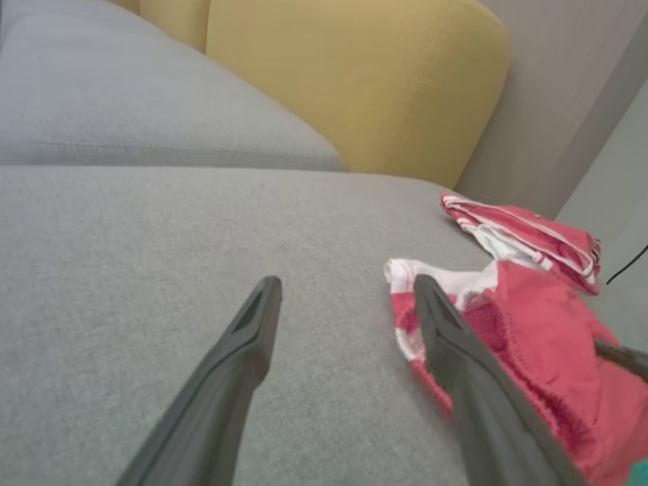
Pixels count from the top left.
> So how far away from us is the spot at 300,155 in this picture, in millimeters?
640 millimeters
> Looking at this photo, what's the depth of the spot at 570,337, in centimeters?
18.1 centimeters
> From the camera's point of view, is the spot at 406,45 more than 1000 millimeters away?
no
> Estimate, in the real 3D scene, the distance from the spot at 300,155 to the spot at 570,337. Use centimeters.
54.1 centimeters
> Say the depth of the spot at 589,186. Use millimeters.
765 millimeters
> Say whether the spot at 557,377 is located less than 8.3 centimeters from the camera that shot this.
no
